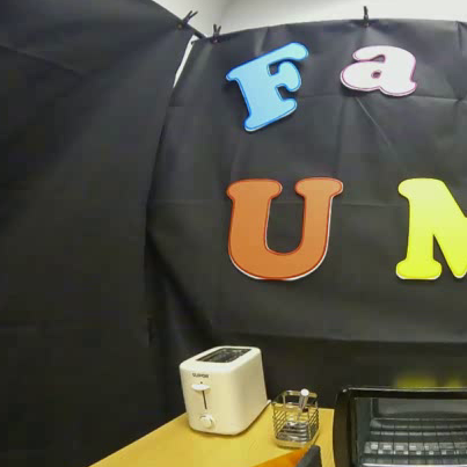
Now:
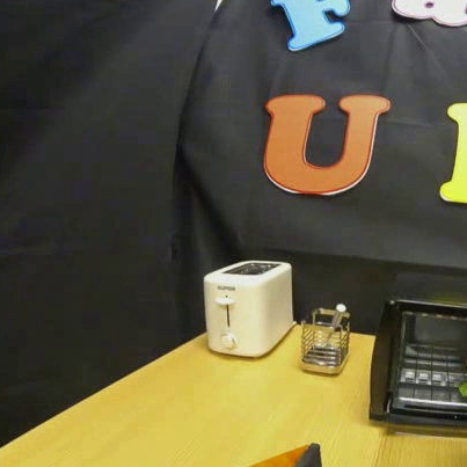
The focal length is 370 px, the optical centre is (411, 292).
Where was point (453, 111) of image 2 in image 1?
[404, 188]
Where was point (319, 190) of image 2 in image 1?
[282, 276]
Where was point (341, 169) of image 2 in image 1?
[301, 255]
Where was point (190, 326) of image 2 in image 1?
[171, 406]
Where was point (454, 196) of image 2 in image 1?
[410, 273]
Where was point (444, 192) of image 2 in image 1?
[400, 271]
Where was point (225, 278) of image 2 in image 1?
[199, 366]
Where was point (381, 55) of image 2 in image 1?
[332, 132]
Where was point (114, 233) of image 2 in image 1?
[95, 316]
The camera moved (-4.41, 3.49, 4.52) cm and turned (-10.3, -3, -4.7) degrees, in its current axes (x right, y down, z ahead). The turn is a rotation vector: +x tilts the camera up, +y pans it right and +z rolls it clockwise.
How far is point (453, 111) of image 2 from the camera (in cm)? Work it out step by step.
Match in image 1: (404, 188)
Lens distortion: too large to triangulate
Depth ~ 75.2 cm
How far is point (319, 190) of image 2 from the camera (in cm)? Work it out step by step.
Match in image 1: (282, 276)
Lens distortion: too large to triangulate
Depth ~ 77.2 cm
